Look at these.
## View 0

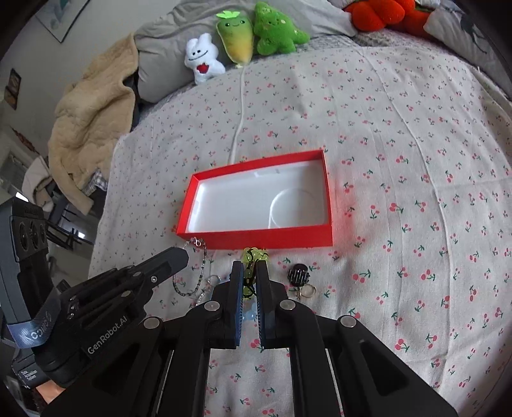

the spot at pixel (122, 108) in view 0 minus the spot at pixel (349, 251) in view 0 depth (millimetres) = 479
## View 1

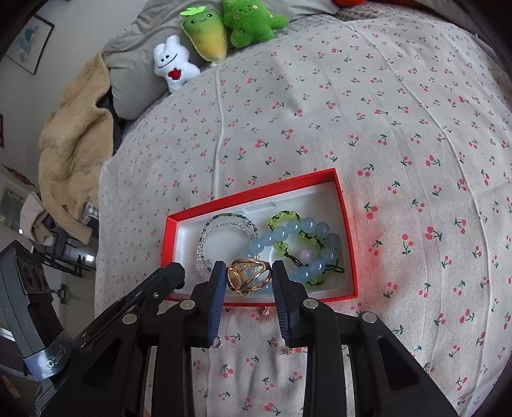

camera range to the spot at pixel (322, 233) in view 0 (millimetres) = 179
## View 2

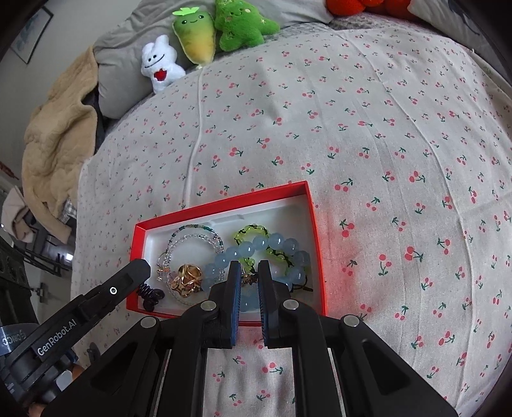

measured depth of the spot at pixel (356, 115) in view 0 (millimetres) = 261
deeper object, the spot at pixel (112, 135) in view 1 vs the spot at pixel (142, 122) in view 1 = spot at pixel (112, 135) in view 1
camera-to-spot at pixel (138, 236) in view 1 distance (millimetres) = 332
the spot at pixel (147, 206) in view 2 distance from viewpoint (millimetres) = 277
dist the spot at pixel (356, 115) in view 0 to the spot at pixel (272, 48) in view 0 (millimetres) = 401
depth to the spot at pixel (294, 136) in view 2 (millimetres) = 205
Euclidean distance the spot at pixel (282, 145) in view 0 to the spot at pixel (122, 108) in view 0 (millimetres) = 847
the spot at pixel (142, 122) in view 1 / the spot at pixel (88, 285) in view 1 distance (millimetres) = 2056
